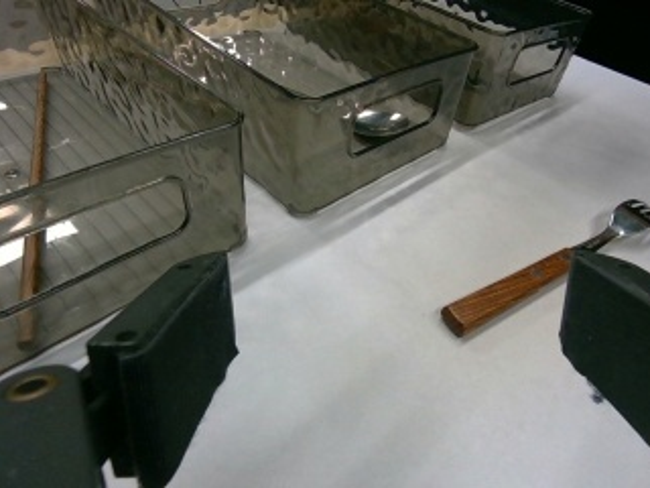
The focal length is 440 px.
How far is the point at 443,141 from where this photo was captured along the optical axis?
0.328 meters

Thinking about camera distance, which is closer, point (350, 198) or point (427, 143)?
point (350, 198)

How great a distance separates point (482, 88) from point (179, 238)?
25.2cm

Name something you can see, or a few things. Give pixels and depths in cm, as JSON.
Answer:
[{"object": "fork", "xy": [547, 271], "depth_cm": 23.3}]

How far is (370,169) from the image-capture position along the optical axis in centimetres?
28.1

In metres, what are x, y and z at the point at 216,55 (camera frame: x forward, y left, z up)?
(0.250, 0.060, 0.105)

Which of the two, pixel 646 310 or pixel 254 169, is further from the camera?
pixel 254 169

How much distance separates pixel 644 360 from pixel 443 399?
0.129 metres

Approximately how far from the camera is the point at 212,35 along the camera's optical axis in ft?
1.444

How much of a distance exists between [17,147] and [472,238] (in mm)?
290

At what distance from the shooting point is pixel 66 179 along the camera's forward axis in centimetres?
15.7

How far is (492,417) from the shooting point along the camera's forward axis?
18.3 centimetres

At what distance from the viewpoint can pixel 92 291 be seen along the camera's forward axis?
19.3 cm

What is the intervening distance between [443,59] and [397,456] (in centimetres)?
22.1

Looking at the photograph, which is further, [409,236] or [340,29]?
[340,29]

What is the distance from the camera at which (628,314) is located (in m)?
0.072

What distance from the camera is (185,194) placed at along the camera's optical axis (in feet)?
0.648

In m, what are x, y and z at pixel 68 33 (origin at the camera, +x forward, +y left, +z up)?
(0.327, 0.181, 0.149)
